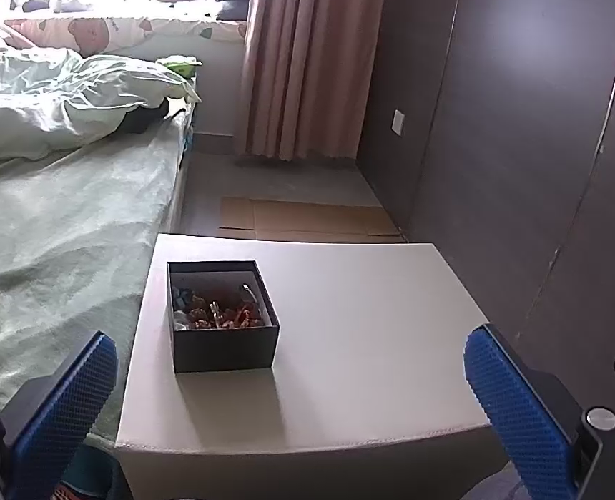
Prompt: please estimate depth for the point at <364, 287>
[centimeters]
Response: 60.2 cm

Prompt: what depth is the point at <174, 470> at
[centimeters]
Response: 34.8 cm

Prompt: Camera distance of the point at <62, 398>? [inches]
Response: 3.4 in

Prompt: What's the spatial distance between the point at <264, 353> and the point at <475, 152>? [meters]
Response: 0.984 m

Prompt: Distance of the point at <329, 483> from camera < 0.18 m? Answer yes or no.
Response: No

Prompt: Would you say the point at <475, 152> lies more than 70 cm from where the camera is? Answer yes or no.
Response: Yes

